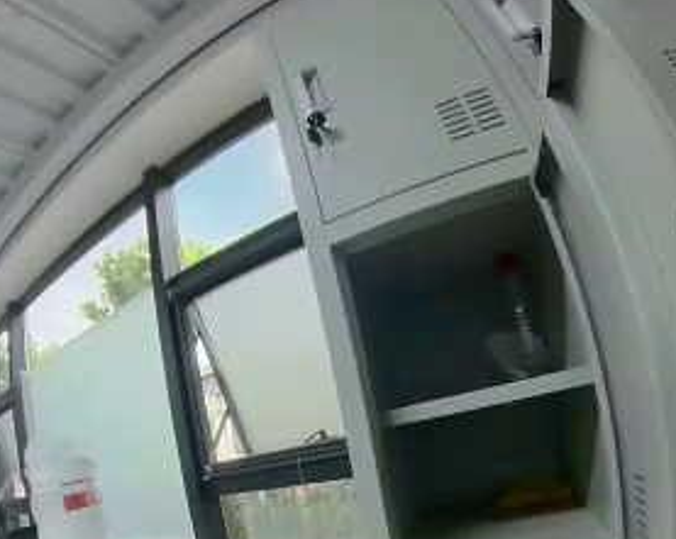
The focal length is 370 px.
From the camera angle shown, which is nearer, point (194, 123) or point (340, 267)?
point (340, 267)

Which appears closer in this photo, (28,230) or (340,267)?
(340,267)

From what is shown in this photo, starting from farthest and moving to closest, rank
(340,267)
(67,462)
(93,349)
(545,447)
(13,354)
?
1. (13,354)
2. (93,349)
3. (67,462)
4. (545,447)
5. (340,267)

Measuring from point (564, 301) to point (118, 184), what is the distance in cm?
202.7

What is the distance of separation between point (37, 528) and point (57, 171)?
169.1cm

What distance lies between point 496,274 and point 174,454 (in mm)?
1435

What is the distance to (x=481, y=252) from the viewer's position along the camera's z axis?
619mm

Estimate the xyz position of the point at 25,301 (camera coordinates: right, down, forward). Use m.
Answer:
(-2.266, 0.051, 2.235)

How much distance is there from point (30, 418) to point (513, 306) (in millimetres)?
2877

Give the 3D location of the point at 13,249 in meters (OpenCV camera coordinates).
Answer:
(-1.907, -0.279, 1.841)

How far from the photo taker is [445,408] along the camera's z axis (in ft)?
1.30

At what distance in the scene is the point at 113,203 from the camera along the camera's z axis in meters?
1.93

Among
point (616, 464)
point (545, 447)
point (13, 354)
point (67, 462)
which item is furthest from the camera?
point (13, 354)

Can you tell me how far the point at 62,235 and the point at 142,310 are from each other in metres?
0.85

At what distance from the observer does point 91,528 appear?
2.774 feet

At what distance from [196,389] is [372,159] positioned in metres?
1.25

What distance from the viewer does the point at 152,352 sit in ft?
5.16

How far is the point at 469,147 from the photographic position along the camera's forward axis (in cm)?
44.6

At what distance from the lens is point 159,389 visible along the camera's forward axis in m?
1.49

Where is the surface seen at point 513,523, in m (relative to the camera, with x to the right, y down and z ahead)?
(0.286, 0.361, 0.449)

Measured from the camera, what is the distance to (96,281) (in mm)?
1927

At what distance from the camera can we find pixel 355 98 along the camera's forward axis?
0.53m
